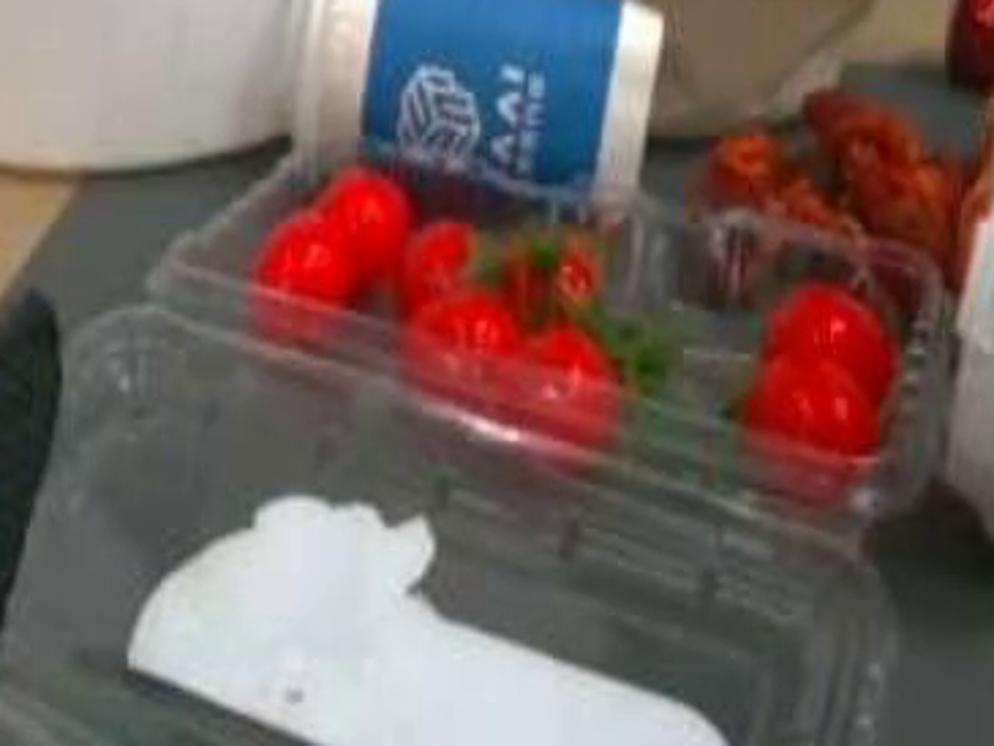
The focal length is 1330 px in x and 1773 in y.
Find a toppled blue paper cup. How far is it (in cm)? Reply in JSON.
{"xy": [456, 44], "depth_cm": 42.9}
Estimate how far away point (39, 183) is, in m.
0.475
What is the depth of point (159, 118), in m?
0.472
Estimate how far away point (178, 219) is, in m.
0.449
